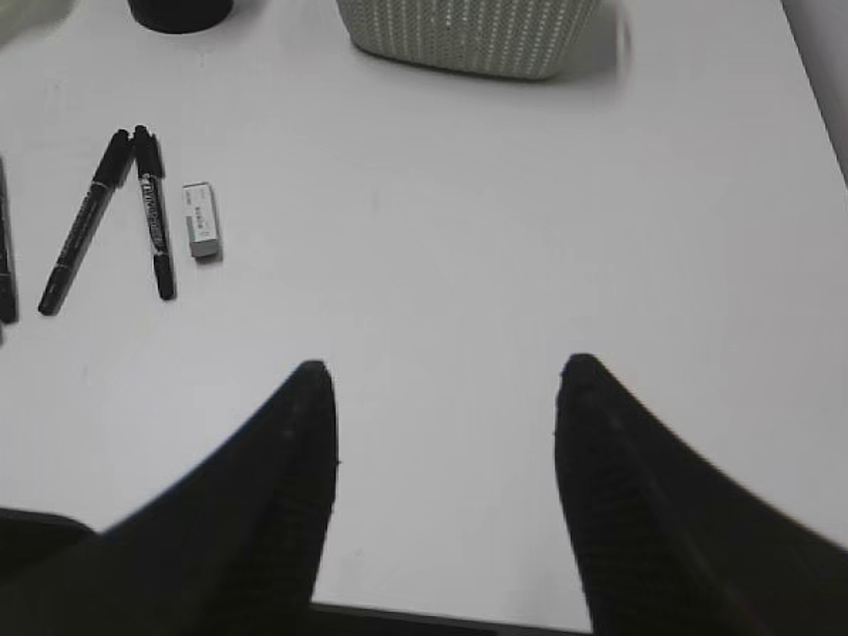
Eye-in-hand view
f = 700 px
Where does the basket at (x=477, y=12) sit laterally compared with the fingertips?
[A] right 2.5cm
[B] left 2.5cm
[A]
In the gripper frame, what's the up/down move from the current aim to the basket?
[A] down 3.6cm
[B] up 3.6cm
[B]
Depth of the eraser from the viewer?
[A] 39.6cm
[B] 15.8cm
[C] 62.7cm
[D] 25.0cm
[A]
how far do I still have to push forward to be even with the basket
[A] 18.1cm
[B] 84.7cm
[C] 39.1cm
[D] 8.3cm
[C]
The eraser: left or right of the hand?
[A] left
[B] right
[A]
